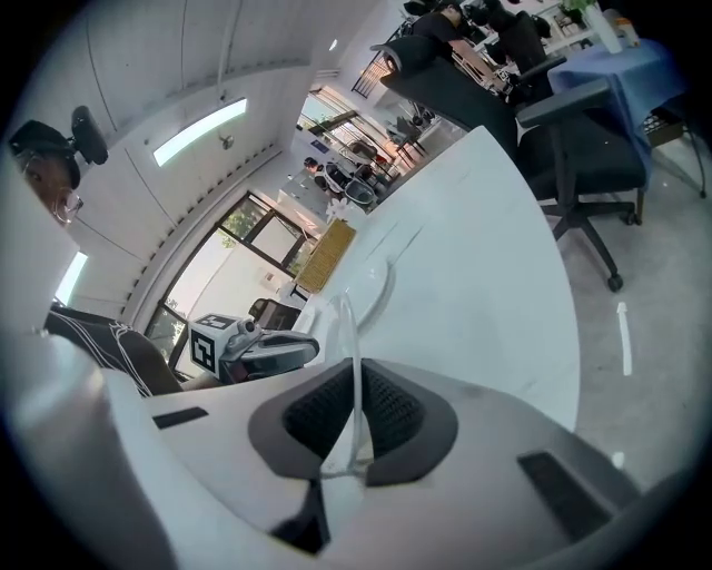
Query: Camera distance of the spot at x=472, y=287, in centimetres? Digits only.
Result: 12.3
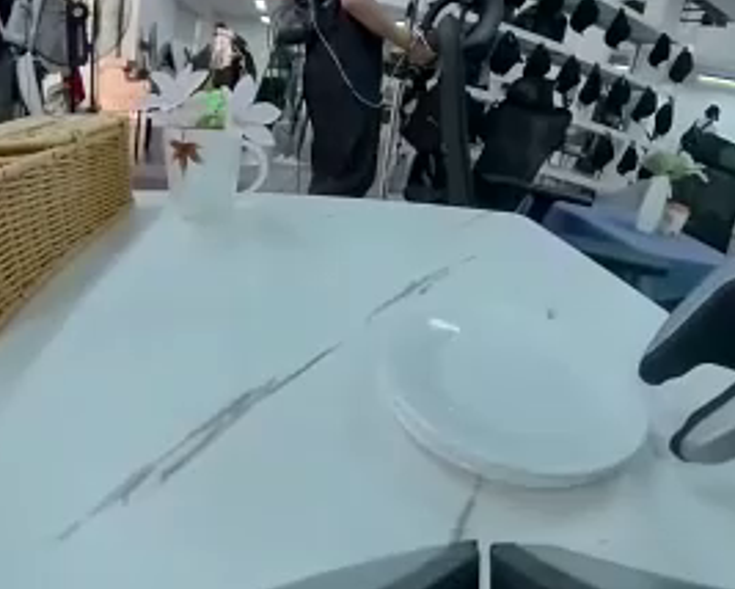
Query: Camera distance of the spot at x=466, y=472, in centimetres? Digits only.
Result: 17.6
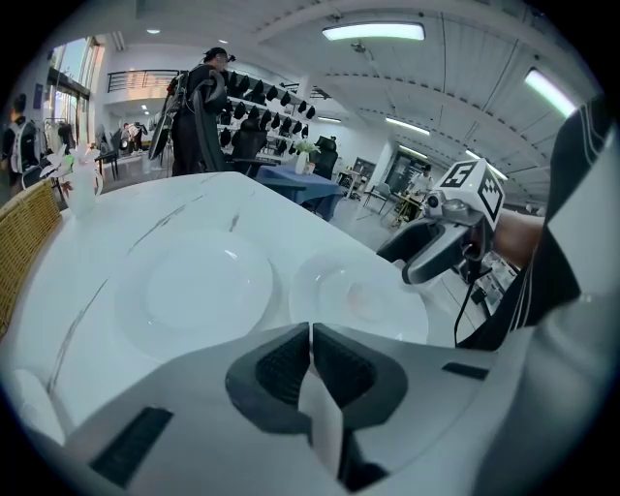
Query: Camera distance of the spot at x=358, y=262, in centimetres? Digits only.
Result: 19.4
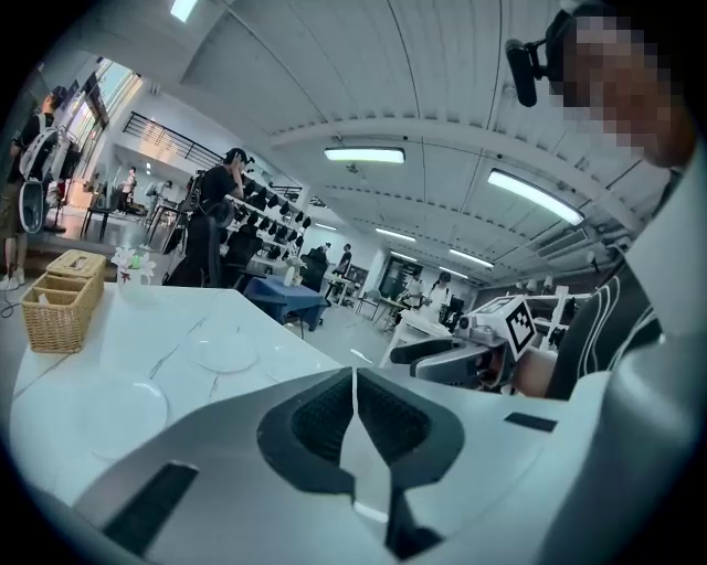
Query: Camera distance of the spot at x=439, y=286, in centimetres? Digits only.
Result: 238.7
